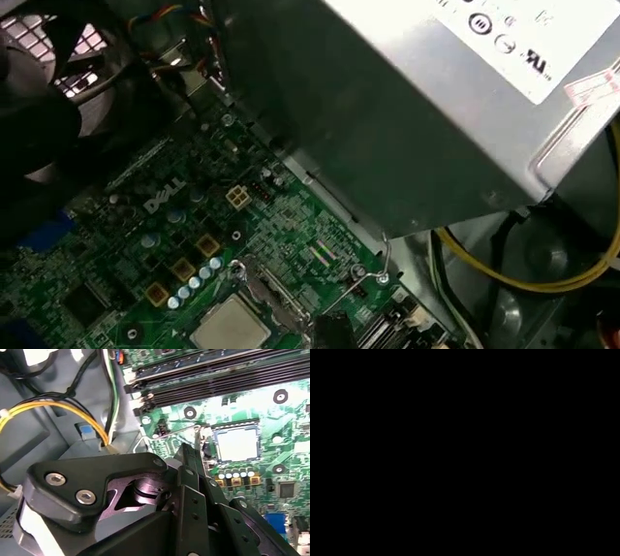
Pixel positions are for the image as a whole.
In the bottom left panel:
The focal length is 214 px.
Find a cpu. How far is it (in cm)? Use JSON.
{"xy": [237, 444], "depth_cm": 19.8}
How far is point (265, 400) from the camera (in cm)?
17.5
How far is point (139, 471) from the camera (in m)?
0.100
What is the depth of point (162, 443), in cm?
22.1
